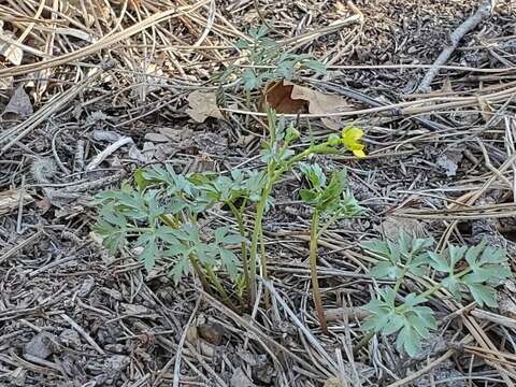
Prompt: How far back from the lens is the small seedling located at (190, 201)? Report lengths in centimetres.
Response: 49.6

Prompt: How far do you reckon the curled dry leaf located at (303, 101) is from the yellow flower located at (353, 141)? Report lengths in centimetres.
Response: 22.3

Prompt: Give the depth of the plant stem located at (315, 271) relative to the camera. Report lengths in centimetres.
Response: 49.0

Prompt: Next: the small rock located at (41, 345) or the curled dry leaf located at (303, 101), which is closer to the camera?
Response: small rock

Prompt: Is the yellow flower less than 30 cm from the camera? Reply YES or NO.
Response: NO

